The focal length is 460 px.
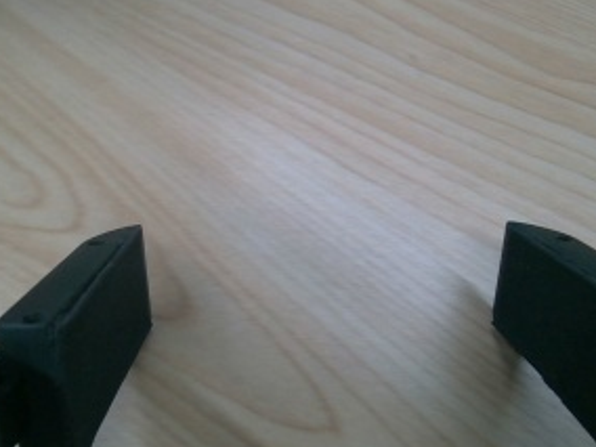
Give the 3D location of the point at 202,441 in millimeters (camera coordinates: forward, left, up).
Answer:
(89, 19, -43)

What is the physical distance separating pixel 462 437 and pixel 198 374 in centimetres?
5.5

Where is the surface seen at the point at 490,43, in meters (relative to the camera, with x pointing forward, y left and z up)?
(0.148, -0.062, 0.059)

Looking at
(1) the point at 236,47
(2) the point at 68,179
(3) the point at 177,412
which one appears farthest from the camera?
(1) the point at 236,47

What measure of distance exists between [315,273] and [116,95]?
0.266ft

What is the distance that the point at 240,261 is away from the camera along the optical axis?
10.8 cm

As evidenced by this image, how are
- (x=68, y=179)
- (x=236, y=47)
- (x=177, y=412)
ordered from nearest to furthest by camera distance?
(x=177, y=412)
(x=68, y=179)
(x=236, y=47)

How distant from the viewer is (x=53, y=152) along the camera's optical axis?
0.120 metres

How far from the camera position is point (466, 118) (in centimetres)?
13.3

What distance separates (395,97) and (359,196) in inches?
1.49

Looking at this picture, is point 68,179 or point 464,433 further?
point 68,179

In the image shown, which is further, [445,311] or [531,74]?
[531,74]

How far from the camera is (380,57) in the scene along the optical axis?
0.144 metres

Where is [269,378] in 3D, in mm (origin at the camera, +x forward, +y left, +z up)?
(95, 6, -32)

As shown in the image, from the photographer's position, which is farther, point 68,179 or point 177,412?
point 68,179

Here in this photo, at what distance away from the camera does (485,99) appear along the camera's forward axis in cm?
13.7

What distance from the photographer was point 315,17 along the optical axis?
0.153m

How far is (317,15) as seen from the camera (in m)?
0.153

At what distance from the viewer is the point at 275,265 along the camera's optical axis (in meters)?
0.108

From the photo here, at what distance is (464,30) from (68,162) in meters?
0.130

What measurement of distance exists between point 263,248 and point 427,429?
5.2cm

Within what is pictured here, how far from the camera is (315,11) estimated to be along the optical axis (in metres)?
0.154

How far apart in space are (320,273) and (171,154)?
0.169 feet
